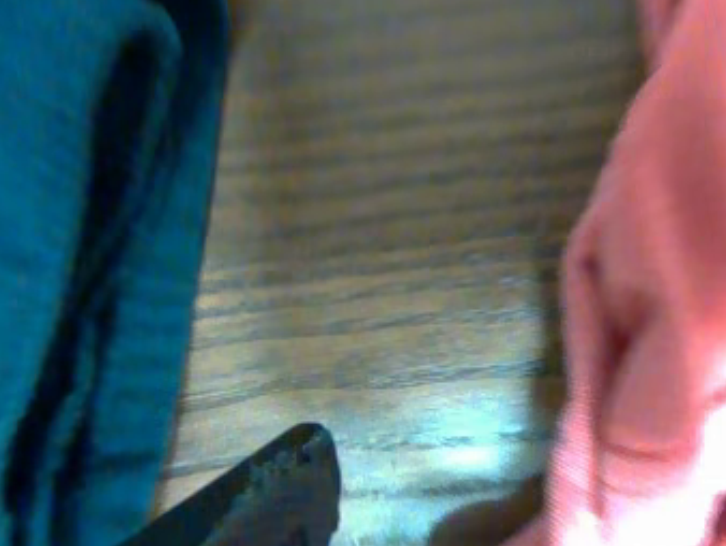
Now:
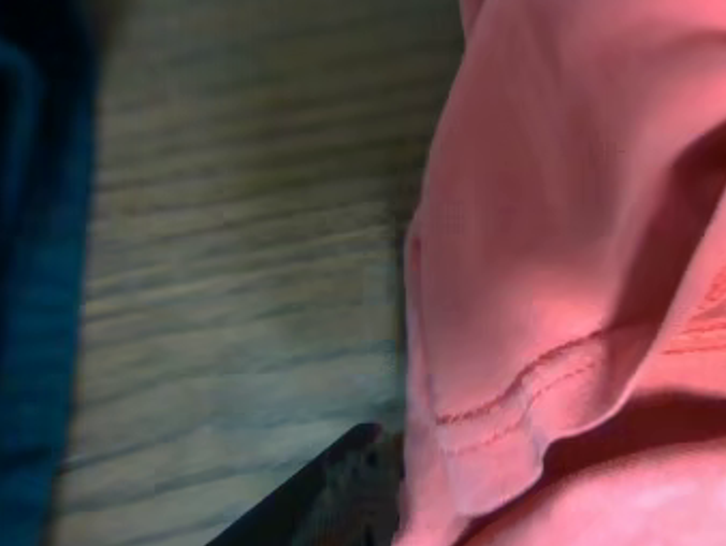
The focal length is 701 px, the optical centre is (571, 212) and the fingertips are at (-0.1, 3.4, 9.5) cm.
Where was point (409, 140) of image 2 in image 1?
[563, 139]
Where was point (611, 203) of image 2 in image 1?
out of view
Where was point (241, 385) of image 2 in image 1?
[358, 400]
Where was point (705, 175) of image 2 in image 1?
out of view
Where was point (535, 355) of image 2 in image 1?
[712, 389]
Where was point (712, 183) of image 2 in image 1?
out of view
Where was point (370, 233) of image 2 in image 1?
[514, 241]
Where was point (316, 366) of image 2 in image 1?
[442, 385]
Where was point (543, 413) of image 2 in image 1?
[712, 457]
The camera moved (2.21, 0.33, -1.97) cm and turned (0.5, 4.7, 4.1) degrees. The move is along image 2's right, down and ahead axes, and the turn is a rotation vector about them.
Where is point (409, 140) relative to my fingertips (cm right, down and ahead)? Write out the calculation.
Match in image 1: (563, 139)
Lens distortion: small
Without the rotation = (563, 139) rotated by (-0.5, -4.7, -4.1) degrees = (500, 148)
Shift in x = 500 − 409 = 91 px
Pixels from centre = 500 − 571 = -71 px
Depth = (focal length × move right − pixels from centre × move ahead) ÷ shift = (701 × 2.21 − (-71) × (-1.97)) ÷ 91 = (1549.21 − 139.87) ÷ 91 = 1409.34 ÷ 91 = 15.5 cm
Right of the camera = (x − centre x) × depth ÷ focal length = (409 − 571) × 15.5 ÷ 701 = -3.6 cm
Down from the camera = (y − centre y) × depth ÷ focal length = (140 − 212) × 15.5 ÷ 701 = -1.6 cm
Offset = (right, down, depth) − fingertips = (-3.6, -1.6, 15.5) − (-0.1, 3.4, 9.5) = (-3.5, -5.0, 6.0) cm
Is that point where the fingertips would close? no
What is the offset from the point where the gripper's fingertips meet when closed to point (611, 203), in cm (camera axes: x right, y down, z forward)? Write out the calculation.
Match in image 1: out of view, so can't triangulate
Depth by eye ≈ 13.9 cm
Right of the camera = (x − centre x) × depth ÷ focal length = (611 − 571) × 13.9 ÷ 701 = 0.8 cm
Down from the camera = (y − centre y) × depth ÷ focal length = (203 − 212) × 13.9 ÷ 701 = -0.2 cm
Offset = (right, down, depth) − fingertips = (0.8, -0.2, 13.9) − (-0.1, 3.4, 9.5) = (0.9, -3.6, 4.4) cm
Is that point where the fingertips would close? no
